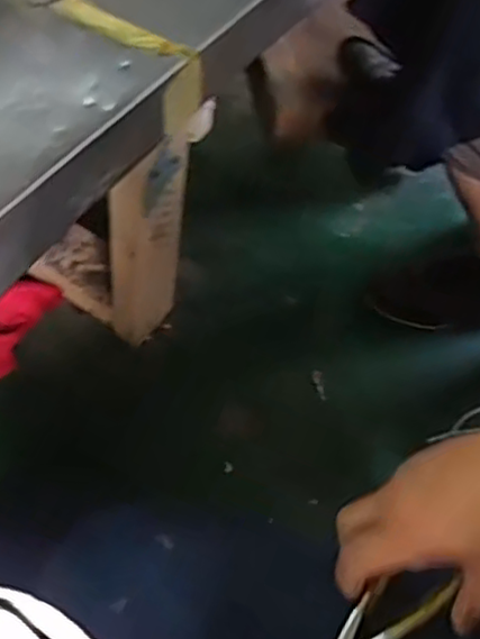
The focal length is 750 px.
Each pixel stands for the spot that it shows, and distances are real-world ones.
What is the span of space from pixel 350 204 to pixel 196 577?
997 mm

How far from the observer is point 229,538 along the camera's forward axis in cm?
51.7

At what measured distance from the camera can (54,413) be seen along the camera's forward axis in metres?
1.113

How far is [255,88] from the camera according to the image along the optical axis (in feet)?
4.515

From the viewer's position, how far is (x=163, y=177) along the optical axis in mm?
877

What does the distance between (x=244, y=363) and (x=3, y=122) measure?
762mm

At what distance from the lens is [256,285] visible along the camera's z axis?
4.238ft

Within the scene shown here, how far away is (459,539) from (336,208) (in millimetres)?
1009

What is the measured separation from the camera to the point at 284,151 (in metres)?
1.404

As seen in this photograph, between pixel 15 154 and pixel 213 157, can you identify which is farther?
pixel 213 157

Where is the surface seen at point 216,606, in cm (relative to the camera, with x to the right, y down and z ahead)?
(-1.6, 18.8, 49.0)

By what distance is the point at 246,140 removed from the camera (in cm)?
138.8

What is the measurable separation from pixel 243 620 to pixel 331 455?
2.130ft

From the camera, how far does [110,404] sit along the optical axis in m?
1.132

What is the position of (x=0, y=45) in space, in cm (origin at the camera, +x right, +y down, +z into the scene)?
(-16.8, -19.1, 51.6)

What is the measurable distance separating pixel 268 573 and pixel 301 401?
67.8cm

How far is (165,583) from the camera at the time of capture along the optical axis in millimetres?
500

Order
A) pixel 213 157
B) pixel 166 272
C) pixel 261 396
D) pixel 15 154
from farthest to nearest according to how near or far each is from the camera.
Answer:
1. pixel 213 157
2. pixel 261 396
3. pixel 166 272
4. pixel 15 154

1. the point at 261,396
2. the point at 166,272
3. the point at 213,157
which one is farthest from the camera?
the point at 213,157

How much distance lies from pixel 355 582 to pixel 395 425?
72.7 cm

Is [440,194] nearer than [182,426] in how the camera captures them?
No

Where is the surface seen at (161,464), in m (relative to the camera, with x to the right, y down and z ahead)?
(-0.119, 0.217, 1.114)
